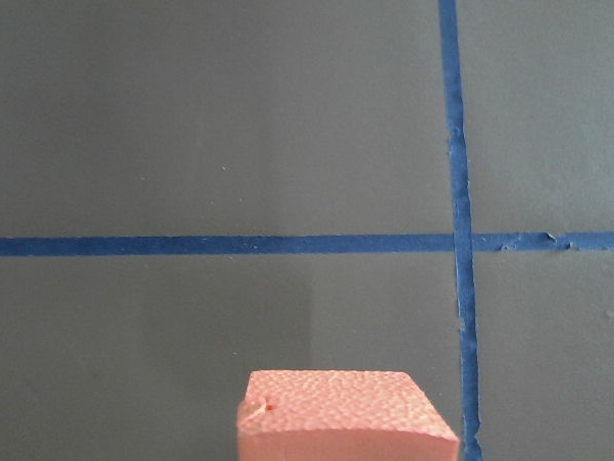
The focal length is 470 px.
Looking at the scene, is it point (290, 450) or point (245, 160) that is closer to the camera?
point (290, 450)

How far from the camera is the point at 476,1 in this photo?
270 millimetres

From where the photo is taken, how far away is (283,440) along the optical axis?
0.139 meters

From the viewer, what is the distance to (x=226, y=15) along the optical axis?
0.862 feet

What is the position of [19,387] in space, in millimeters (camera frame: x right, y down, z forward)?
(-148, 81, 243)

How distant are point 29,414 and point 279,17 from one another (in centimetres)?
25.0

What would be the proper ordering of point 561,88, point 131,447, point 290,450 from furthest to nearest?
1. point 561,88
2. point 131,447
3. point 290,450

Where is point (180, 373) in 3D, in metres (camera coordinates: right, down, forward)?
(-0.066, 0.075, 0.247)

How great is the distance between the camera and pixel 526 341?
0.257 meters

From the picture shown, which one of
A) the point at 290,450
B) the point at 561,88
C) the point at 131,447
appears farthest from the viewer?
the point at 561,88

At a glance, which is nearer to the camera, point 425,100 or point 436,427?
point 436,427

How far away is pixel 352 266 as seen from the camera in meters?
0.256

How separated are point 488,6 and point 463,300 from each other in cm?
16.7

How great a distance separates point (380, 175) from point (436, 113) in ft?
0.155

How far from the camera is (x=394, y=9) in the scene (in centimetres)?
26.8

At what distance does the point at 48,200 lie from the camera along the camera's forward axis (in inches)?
9.87

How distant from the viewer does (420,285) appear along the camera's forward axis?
0.843 feet

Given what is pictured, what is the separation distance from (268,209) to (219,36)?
0.328 feet

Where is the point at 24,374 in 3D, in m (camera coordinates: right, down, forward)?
(-0.146, 0.075, 0.243)

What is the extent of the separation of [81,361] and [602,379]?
0.914ft

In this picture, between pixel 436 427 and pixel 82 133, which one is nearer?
pixel 436 427

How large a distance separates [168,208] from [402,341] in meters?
0.144

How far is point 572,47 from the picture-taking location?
271mm
